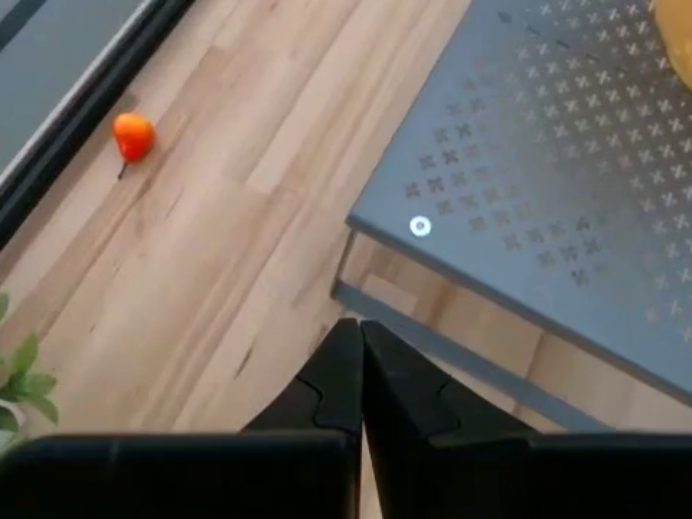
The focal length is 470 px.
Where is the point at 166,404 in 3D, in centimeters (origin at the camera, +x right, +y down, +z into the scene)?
(-12.3, 9.9, 30.9)

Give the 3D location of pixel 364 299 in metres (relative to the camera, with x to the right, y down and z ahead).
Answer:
(0.012, 0.029, 0.345)

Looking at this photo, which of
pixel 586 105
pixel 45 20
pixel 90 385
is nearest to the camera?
pixel 586 105

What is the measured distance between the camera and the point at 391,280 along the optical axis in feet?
1.154

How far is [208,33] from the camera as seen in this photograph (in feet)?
1.316

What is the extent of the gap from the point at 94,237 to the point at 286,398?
32.6cm

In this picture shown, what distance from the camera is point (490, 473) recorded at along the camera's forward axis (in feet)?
0.141

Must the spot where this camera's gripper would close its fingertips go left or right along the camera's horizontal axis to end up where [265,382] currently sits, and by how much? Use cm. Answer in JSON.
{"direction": "left", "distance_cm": 6.0}

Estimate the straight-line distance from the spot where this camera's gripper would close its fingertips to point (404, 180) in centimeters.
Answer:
11.2

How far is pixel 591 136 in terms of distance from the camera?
0.732 ft

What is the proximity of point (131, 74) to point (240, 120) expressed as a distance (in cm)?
10.1

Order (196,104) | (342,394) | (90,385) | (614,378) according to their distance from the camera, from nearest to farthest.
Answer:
(342,394), (90,385), (614,378), (196,104)

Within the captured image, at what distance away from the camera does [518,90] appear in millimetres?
227

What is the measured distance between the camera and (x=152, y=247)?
0.340m

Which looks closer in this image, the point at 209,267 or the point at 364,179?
the point at 209,267

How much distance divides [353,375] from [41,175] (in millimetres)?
364

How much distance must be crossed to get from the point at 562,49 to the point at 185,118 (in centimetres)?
27.6

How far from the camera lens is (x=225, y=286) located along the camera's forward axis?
33.7 cm

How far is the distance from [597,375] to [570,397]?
0.027 meters

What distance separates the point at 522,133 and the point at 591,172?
1.39 inches

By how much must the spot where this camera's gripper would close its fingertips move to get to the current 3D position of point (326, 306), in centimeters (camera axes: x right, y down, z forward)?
(-1.8, 1.4, 23.1)

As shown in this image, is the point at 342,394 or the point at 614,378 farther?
the point at 614,378

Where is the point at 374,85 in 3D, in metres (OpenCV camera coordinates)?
(0.023, -0.148, 0.401)

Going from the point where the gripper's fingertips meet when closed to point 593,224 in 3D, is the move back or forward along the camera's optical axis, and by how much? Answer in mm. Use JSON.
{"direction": "forward", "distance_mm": 99}

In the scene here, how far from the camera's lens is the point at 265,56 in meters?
0.400

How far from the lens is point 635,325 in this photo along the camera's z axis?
7.74 inches

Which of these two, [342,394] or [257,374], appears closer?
[342,394]
